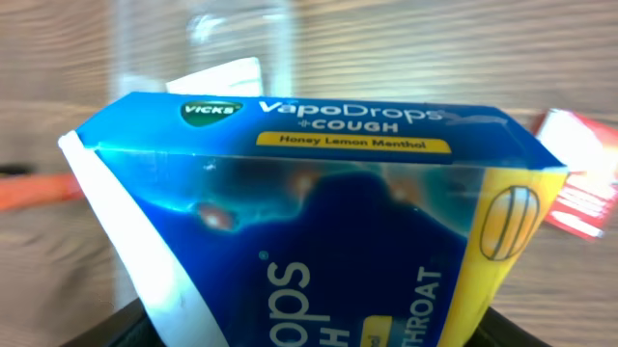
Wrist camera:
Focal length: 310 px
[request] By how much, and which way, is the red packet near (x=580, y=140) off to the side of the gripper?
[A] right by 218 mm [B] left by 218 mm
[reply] A
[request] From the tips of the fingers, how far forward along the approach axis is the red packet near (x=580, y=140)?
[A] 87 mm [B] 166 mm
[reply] B
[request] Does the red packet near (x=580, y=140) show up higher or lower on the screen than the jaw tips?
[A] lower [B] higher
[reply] B
